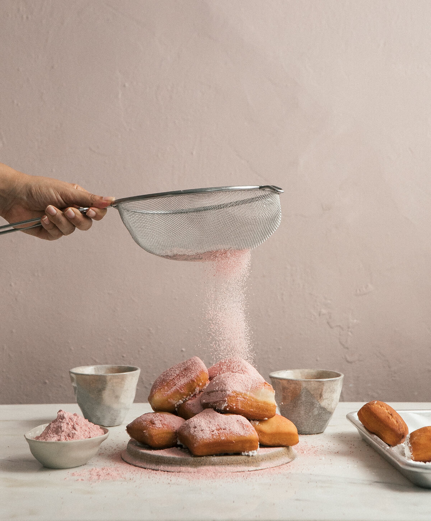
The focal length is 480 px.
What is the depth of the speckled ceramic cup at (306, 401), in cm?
86.0
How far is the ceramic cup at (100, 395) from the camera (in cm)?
89.4
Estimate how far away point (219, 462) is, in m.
0.683
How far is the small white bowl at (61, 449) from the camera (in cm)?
67.4
